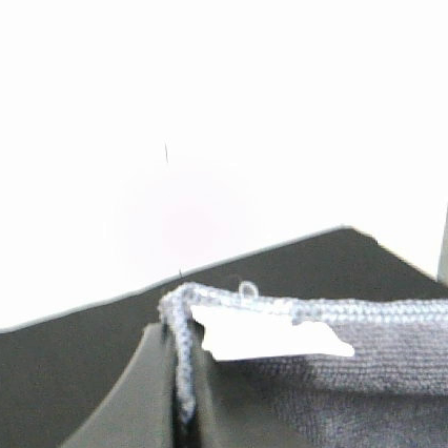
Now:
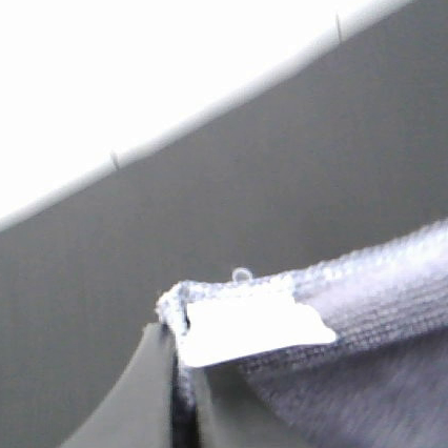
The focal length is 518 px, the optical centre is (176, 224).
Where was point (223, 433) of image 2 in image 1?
on the gripper
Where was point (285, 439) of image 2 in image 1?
on the gripper
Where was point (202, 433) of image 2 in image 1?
on the gripper
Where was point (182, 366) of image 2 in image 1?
moved
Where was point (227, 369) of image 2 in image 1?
on the gripper
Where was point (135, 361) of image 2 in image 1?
on the gripper
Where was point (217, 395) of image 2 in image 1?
on the gripper
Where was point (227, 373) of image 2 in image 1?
on the gripper
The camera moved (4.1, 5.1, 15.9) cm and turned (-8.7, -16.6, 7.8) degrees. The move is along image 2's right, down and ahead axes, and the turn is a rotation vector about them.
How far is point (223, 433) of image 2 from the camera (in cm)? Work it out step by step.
Match in image 1: it moves with the camera, so can't triangulate
Estimated depth ≈ 7.4 cm
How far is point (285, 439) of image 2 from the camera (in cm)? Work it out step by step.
Match in image 1: it moves with the camera, so can't triangulate
Estimated depth ≈ 7.3 cm
